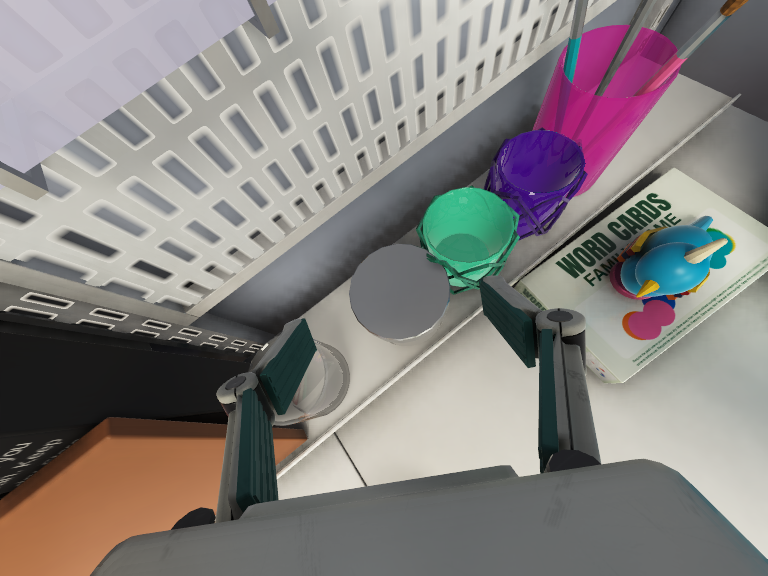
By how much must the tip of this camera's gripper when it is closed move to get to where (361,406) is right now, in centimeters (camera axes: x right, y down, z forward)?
(-2.9, 9.8, 11.7)

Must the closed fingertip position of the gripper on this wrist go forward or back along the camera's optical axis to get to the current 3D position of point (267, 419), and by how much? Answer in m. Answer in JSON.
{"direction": "back", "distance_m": 0.046}

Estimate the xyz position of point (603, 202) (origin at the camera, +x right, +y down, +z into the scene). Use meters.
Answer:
(0.245, -0.095, 0.319)

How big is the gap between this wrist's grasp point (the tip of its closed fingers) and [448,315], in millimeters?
152

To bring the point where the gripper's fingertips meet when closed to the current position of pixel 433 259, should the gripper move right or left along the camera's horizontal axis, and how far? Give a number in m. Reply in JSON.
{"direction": "right", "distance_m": 0.038}

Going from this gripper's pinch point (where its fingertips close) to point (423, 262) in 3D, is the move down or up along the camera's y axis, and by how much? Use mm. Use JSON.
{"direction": "up", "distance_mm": 45}

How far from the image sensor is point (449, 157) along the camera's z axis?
334 millimetres

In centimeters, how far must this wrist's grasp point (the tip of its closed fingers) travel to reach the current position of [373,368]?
14.9

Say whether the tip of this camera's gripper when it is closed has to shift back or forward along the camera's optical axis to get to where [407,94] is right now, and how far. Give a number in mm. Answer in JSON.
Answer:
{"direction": "forward", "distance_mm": 22}

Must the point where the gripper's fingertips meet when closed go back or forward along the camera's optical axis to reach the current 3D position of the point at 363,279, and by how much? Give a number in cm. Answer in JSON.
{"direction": "forward", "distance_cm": 9.4}

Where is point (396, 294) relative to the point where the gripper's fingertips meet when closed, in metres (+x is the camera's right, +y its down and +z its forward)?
(0.005, -0.016, 0.083)

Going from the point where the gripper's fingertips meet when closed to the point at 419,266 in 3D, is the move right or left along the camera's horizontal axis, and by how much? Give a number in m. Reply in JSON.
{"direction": "right", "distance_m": 0.026}

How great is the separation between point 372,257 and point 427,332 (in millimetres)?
87

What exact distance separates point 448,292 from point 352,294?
0.282ft

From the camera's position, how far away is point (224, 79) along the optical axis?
126mm

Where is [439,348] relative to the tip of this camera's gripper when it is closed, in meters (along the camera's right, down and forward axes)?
(0.059, 0.049, 0.162)

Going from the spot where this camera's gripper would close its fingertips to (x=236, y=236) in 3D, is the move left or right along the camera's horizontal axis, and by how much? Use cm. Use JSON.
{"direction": "left", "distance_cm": 10.5}

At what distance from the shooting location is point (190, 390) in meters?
0.210

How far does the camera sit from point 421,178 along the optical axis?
0.331 meters

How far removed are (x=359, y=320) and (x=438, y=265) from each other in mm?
86
